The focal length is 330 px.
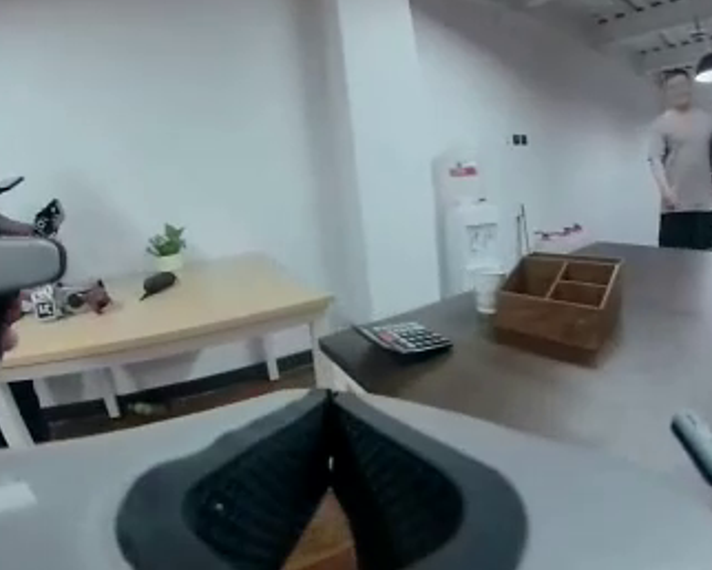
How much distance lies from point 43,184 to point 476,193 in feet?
7.96

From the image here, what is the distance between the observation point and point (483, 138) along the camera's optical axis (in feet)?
7.58

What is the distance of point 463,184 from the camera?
2049 mm

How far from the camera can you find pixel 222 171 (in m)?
1.54

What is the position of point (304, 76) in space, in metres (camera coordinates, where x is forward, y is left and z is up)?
(1.607, 0.276, 1.152)

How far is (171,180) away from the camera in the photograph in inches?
56.46

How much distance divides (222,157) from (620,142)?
14.812 ft

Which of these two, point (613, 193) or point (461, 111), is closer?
point (461, 111)

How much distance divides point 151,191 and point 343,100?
3.601 feet

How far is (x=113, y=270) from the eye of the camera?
55.34 inches

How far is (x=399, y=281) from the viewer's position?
6.377 feet

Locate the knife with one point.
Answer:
[702, 449]

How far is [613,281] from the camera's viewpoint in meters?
0.47

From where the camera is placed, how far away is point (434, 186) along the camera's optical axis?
2.21 meters

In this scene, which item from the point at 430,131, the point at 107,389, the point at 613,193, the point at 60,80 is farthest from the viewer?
the point at 613,193

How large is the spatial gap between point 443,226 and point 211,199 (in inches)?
59.02

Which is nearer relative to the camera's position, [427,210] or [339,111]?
[339,111]

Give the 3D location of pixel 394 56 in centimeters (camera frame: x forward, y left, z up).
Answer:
(160.7, -24.1, 127.1)
